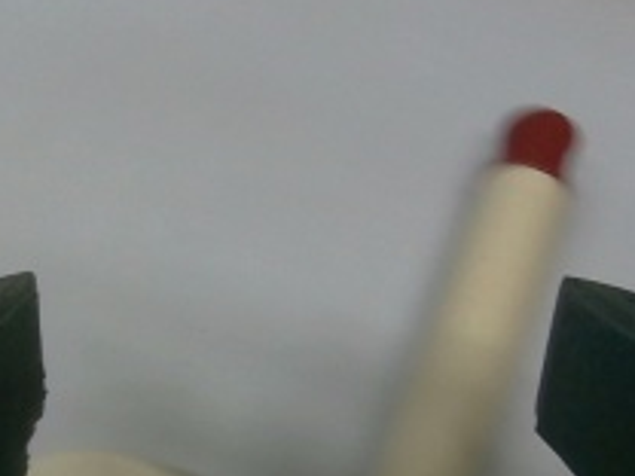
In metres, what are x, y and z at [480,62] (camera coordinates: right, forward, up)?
(0.058, 0.255, 0.063)

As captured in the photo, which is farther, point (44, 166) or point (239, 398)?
point (44, 166)

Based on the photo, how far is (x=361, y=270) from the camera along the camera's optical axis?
19.1 centimetres

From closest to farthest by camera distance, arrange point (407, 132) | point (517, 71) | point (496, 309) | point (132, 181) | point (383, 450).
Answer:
point (383, 450) → point (496, 309) → point (132, 181) → point (407, 132) → point (517, 71)

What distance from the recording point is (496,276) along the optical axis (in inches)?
7.55

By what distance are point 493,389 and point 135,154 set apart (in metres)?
0.130

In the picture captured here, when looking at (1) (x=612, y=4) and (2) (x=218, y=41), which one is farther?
(1) (x=612, y=4)

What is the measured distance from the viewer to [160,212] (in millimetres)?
200

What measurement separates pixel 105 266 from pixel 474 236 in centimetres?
10.7

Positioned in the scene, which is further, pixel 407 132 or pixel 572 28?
pixel 572 28

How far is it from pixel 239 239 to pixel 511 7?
158mm

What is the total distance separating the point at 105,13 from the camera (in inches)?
10.47

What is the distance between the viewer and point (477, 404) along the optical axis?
6.56 inches

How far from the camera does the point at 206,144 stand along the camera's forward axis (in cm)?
22.0

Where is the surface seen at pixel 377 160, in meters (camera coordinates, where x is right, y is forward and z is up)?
(0.018, 0.219, 0.025)

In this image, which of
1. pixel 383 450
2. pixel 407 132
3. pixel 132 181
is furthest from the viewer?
pixel 407 132

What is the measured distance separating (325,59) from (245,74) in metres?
0.030

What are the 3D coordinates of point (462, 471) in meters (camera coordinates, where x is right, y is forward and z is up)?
(0.033, 0.155, -0.054)

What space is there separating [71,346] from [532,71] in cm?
18.6

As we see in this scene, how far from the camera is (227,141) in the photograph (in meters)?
0.221

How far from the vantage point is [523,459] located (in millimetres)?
158

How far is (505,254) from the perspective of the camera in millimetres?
197
